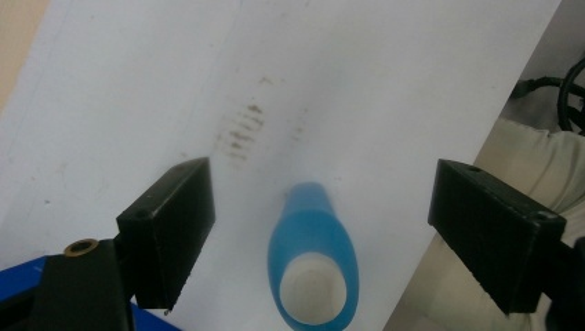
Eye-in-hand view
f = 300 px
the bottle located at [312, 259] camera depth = 0.149m
